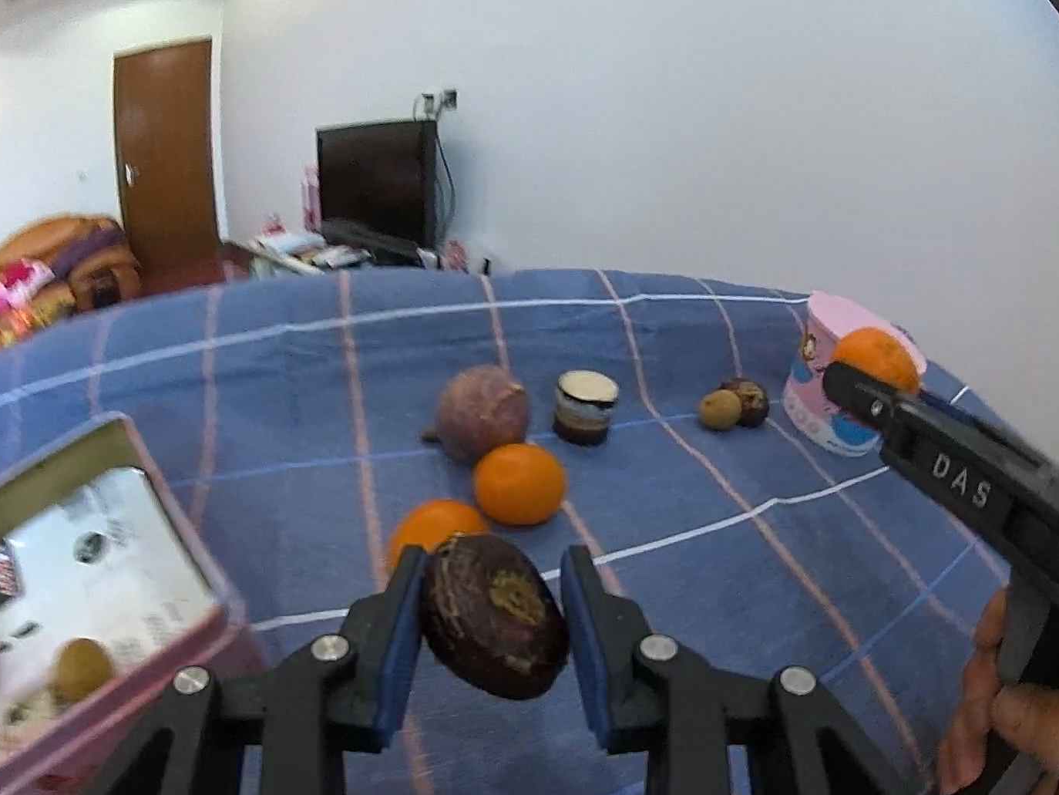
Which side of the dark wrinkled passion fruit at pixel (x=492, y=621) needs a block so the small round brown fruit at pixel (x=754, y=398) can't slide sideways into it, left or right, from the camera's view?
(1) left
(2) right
(2) right
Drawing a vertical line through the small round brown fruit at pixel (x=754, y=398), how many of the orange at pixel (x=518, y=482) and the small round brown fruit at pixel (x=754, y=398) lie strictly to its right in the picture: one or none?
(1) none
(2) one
(1) none
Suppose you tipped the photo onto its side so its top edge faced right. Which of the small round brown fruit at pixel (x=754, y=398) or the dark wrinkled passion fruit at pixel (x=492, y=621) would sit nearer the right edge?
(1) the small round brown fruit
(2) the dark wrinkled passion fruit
(1) the small round brown fruit
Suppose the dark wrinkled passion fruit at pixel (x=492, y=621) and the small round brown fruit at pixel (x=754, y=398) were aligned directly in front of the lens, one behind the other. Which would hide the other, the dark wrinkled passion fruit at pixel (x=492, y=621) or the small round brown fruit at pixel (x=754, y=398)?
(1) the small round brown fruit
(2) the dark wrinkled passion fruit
(2) the dark wrinkled passion fruit
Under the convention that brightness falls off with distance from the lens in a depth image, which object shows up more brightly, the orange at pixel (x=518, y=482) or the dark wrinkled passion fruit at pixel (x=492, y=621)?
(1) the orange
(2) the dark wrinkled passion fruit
(2) the dark wrinkled passion fruit
